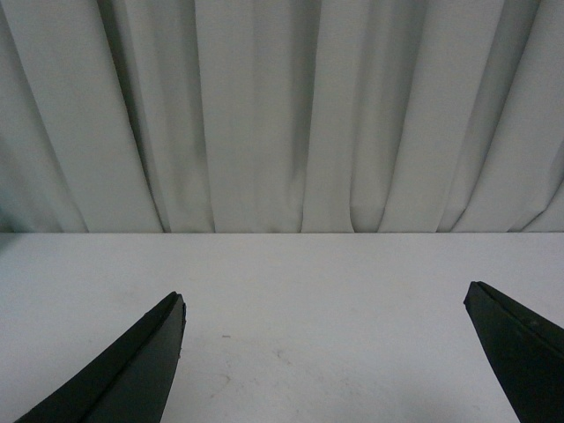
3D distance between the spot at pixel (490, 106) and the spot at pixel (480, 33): 0.108 metres
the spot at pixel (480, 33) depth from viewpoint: 0.389 metres
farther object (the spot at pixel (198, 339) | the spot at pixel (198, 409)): the spot at pixel (198, 339)
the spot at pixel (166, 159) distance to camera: 0.503 metres
